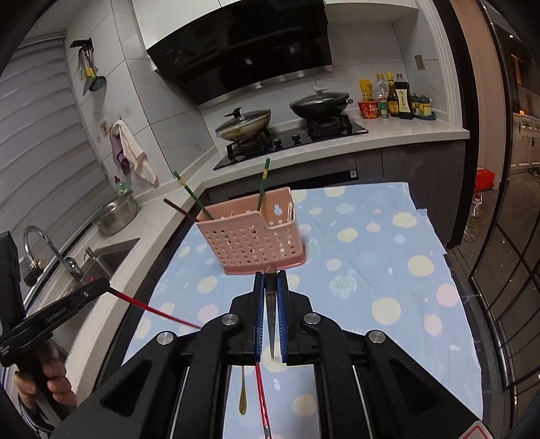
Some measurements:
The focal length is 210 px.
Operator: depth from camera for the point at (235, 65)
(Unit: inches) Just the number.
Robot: 36.2
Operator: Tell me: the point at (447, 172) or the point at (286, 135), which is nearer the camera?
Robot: point at (447, 172)
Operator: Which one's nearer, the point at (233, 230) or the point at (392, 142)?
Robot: point at (233, 230)
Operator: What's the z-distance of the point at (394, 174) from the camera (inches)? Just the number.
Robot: 31.5
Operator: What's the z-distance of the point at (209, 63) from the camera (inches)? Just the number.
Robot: 33.3
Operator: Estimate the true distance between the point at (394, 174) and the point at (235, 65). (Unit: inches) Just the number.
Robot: 40.5
